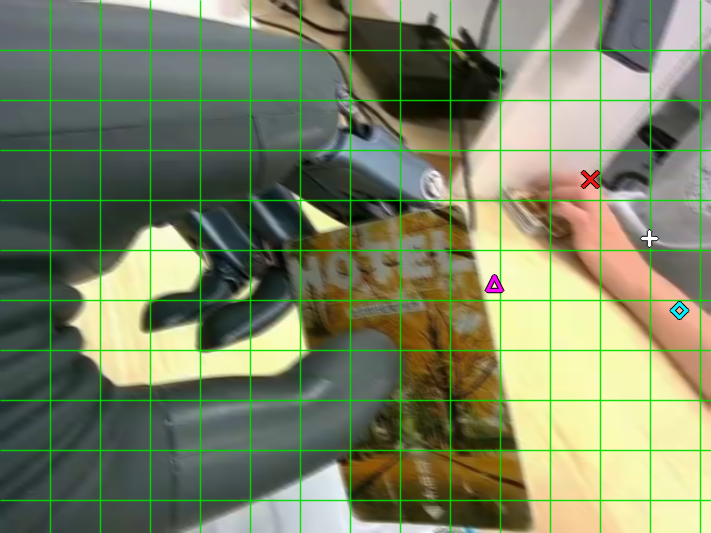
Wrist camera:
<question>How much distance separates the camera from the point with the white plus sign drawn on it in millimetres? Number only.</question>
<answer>545</answer>
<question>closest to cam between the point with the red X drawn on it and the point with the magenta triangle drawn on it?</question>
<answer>point with the magenta triangle drawn on it</answer>
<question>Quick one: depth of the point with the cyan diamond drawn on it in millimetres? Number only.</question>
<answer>406</answer>
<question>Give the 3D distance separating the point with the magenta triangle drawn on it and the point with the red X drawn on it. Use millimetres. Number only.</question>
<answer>187</answer>
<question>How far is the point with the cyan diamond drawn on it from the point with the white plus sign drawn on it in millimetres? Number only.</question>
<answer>170</answer>
